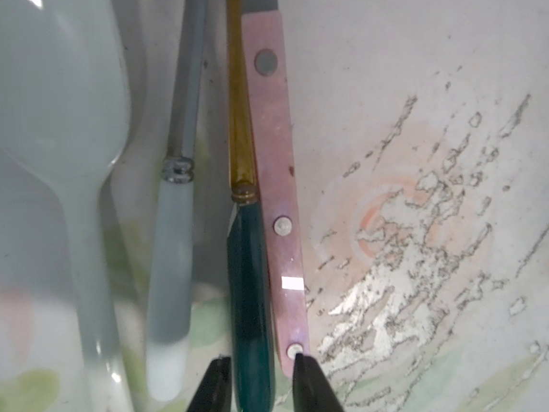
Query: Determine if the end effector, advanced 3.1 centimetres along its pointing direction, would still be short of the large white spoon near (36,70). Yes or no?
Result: no
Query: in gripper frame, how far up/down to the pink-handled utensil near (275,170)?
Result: 4.6 centimetres up
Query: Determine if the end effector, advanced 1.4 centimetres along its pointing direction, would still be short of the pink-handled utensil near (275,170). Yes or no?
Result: yes
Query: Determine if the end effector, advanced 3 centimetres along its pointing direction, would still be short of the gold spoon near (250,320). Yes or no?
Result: no
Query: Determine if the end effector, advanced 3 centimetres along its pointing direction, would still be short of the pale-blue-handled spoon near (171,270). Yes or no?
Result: no
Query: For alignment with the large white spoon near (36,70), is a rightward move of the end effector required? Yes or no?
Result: no
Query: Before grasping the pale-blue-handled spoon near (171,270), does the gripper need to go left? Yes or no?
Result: yes
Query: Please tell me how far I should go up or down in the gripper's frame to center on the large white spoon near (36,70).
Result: 7.4 centimetres up
